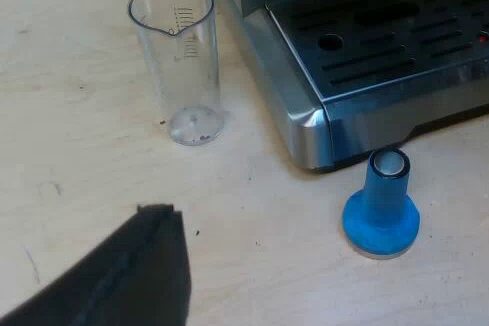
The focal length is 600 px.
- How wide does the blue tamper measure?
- 45 millimetres
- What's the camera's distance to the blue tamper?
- 367 millimetres
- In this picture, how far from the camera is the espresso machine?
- 485 millimetres
